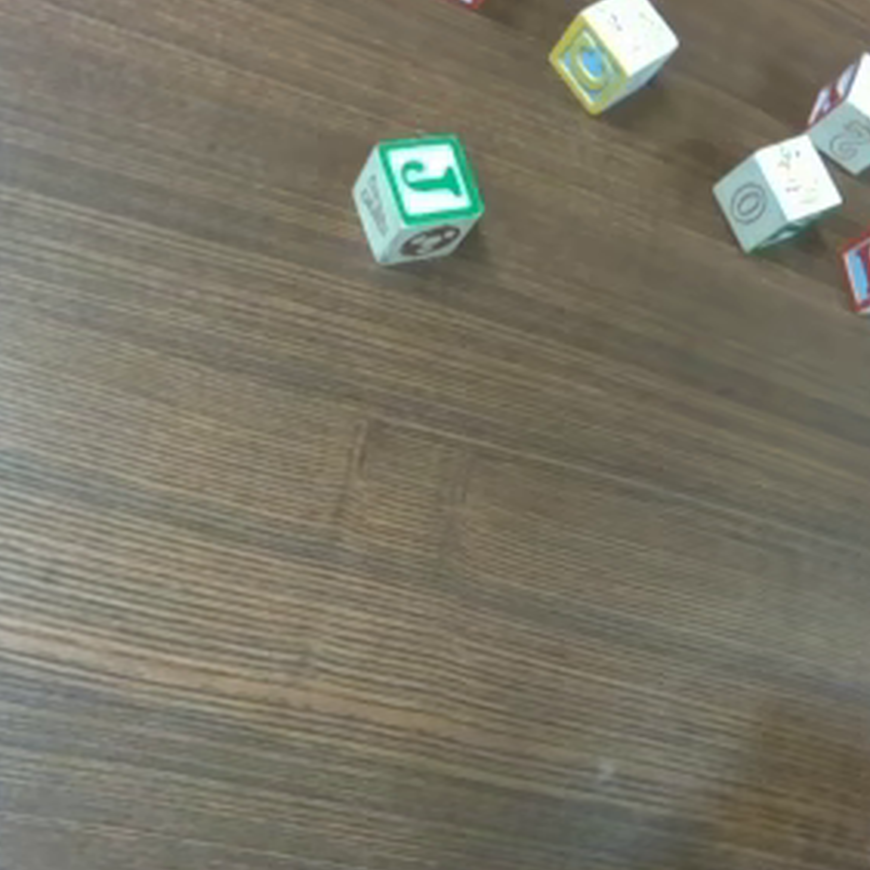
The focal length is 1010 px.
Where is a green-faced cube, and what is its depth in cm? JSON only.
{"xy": [421, 205], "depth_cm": 31.8}
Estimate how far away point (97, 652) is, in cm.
27.8
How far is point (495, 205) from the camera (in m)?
0.363
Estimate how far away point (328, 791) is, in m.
0.290
